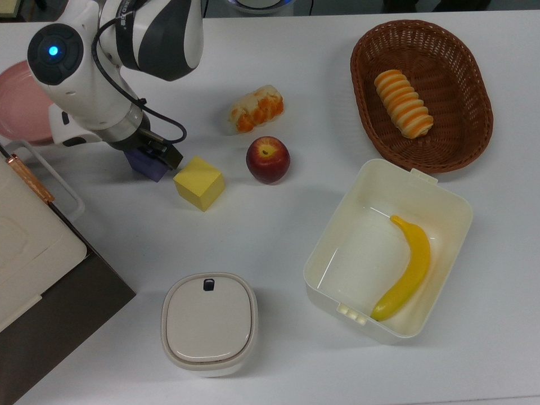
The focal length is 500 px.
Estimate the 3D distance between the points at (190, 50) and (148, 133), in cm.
19.8
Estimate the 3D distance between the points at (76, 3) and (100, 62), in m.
0.087
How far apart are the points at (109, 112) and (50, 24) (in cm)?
12.5
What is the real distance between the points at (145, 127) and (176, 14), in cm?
21.1
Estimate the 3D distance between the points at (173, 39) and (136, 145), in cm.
22.2
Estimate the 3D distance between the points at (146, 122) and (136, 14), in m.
0.193
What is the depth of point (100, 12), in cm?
61.6
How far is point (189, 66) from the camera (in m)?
0.647
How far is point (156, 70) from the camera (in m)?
0.638
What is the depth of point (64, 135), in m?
0.705
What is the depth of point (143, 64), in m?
0.638
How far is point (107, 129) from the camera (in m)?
0.685
